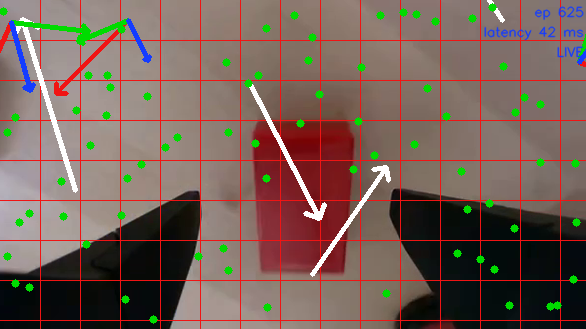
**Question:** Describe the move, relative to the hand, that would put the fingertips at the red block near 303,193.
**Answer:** right by 0.1 cm, up by 0.1 cm, forward by 0.8 cm

